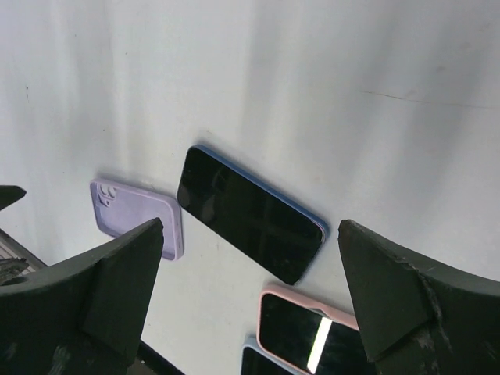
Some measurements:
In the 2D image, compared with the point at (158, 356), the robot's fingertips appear higher.
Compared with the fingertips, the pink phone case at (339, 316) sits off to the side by 7.5 cm to the right.
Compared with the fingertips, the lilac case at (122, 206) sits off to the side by 16.0 cm to the left.
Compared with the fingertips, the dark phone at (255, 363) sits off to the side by 0.7 cm to the right.
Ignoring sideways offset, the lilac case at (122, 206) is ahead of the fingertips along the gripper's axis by 13.6 cm.
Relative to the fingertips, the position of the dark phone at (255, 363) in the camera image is lower.
